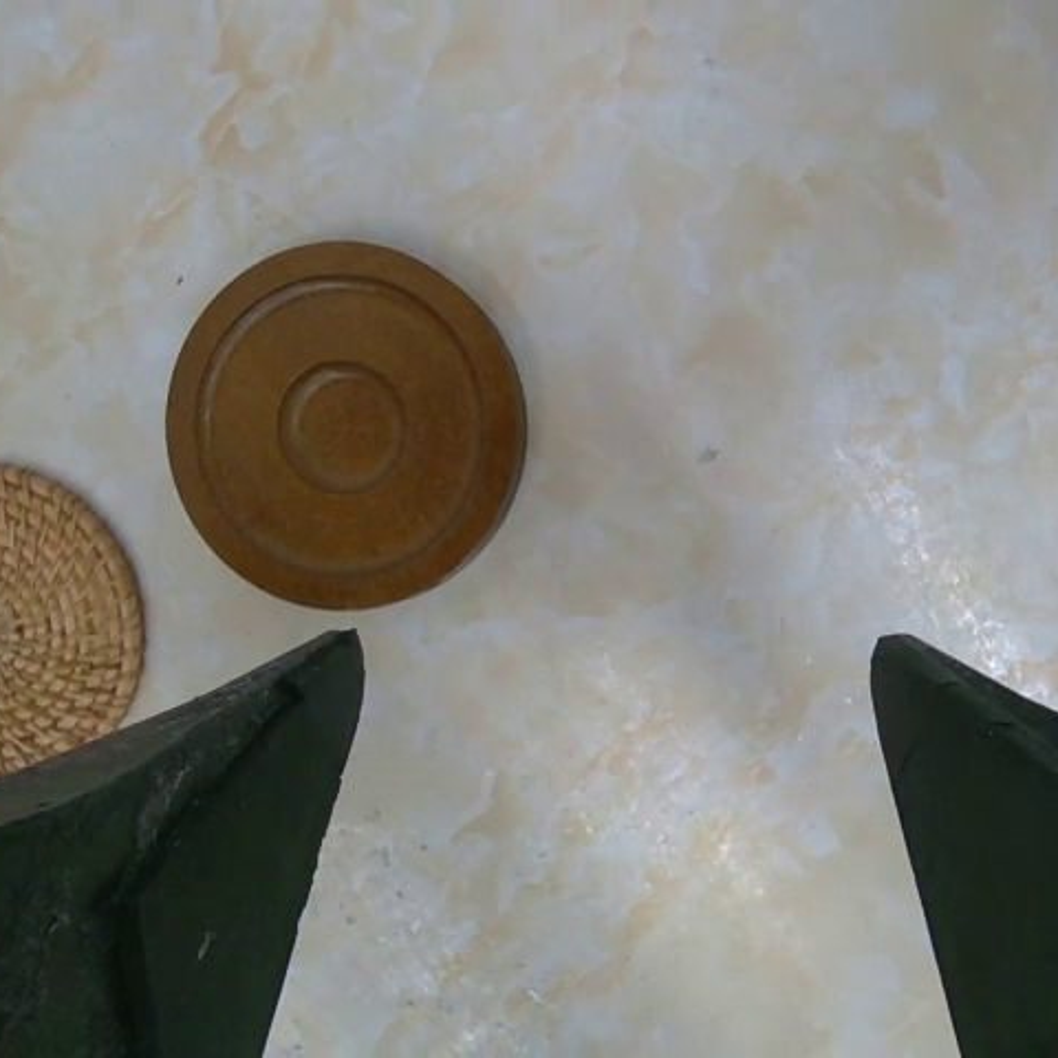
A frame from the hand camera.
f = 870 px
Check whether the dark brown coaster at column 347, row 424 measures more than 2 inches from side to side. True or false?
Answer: true
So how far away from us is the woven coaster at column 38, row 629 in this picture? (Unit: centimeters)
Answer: Close to 27.5 centimeters.
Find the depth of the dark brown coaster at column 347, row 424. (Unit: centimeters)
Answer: The dark brown coaster at column 347, row 424 sits about 25.9 centimeters away.
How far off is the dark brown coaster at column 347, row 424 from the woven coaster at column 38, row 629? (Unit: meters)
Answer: About 0.124 meters, straight-line.
